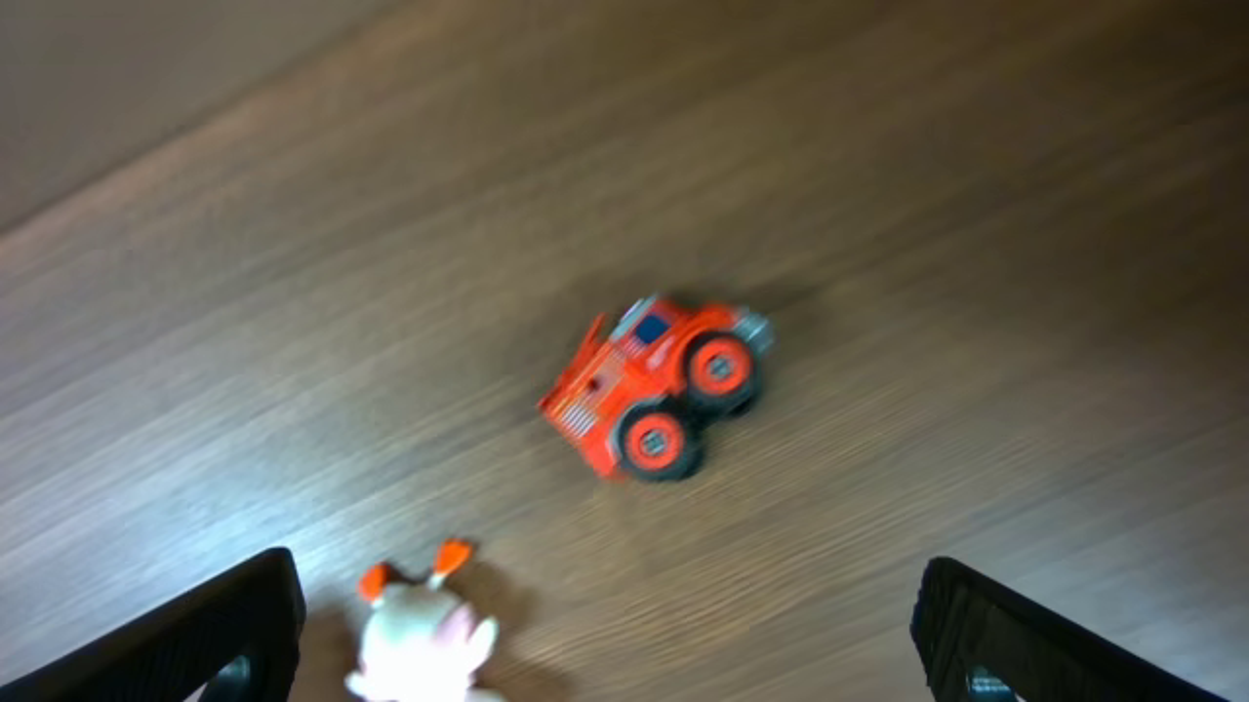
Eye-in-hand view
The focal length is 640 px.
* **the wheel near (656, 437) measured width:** 0.037 meters
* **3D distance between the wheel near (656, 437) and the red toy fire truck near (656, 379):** 0.026 meters
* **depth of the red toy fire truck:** 0.286 meters
